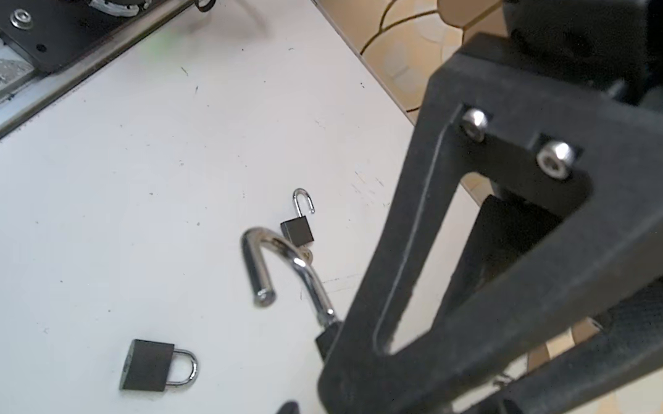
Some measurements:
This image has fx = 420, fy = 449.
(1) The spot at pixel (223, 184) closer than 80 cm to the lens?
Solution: yes
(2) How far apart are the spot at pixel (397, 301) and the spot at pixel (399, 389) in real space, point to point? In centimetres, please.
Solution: 1.6
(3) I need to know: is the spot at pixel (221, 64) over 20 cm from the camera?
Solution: yes
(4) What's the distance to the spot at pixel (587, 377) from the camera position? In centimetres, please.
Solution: 9.1
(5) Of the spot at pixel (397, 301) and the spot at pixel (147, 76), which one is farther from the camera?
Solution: spot at pixel (147, 76)
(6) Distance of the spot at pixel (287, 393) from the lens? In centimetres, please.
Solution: 40.3
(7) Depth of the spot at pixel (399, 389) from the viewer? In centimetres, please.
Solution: 7.5
